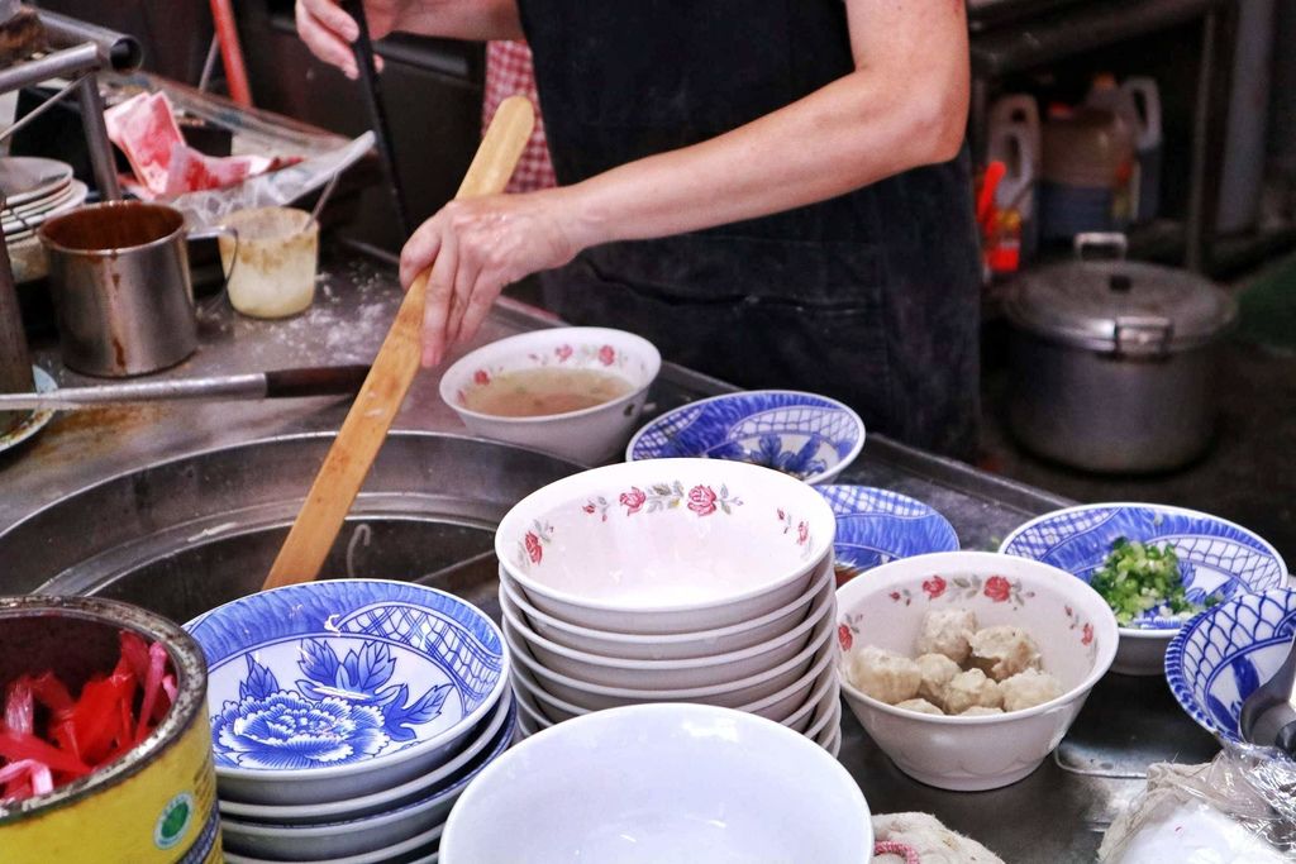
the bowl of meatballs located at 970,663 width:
0.147 meters
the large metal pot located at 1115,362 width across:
0.304 meters
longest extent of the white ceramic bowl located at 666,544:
0.177 meters
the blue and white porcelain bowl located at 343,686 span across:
0.152 meters
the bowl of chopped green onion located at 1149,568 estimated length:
0.174 meters
